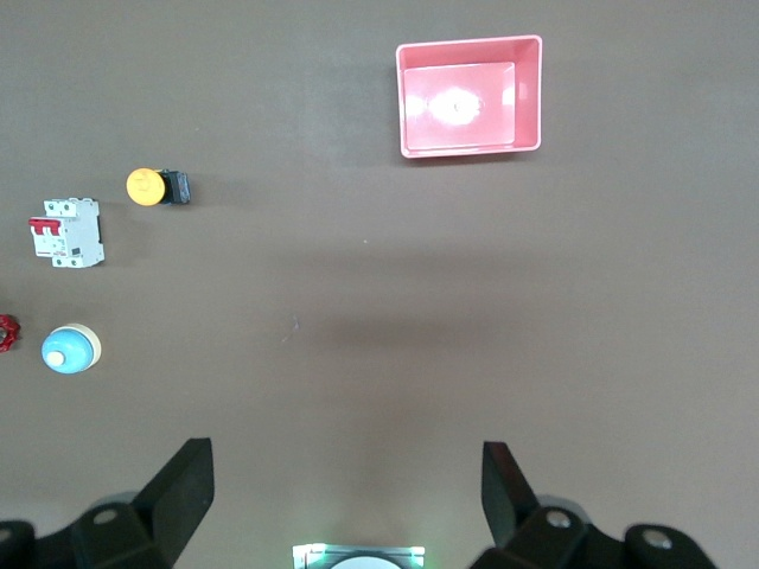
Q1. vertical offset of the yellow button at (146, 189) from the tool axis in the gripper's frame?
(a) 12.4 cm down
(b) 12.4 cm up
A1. b

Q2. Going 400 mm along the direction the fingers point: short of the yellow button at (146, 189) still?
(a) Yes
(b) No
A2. b

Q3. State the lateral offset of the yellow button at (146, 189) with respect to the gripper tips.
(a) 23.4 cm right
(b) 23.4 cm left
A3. b

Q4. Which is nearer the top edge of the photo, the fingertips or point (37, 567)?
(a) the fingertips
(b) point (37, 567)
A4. a

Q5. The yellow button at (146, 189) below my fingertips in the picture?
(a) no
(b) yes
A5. a

